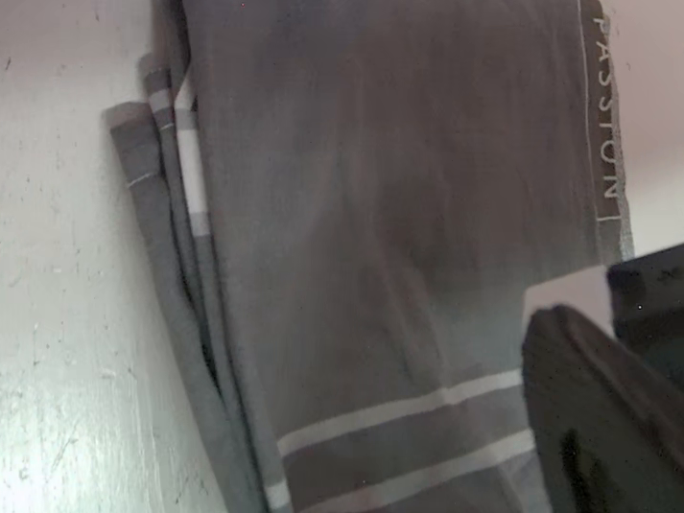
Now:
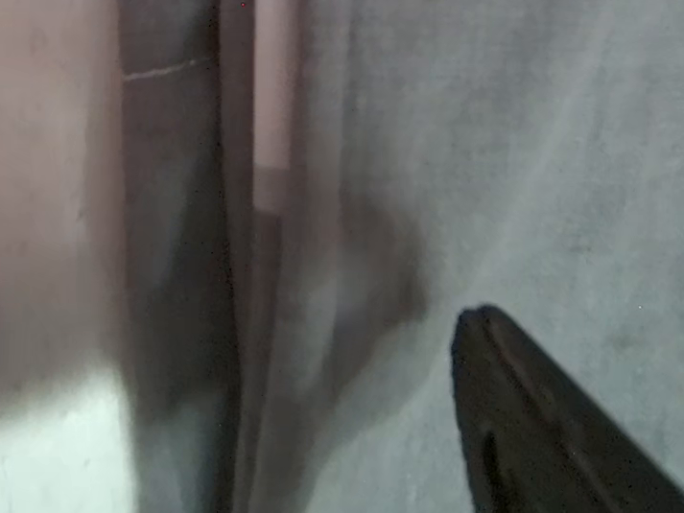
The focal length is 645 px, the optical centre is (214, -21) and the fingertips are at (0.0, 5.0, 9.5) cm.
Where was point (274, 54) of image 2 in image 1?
[190, 160]
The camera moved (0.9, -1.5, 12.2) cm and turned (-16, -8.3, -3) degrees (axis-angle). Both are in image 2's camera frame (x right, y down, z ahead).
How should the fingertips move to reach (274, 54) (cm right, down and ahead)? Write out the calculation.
In image 1: (190, 160)
Lens distortion: small, but non-square pixels can throw off triangulation
Depth ≈ 9.9 cm
Right of the camera = (x - centre x) * depth / focal length = (274 - 214) * 9.9 / 645 = 0.9 cm
Down from the camera = (y - centre y) * depth / focal length = (54 - (-21)) * 9.9 / 645 = 1.2 cm
From the fingertips = (right, down, depth) - fingertips = (0.9, 1.2, 9.9) - (0.0, 5.0, 9.5) = (0.9, -3.8, 0.4) cm
Between the fingers? no
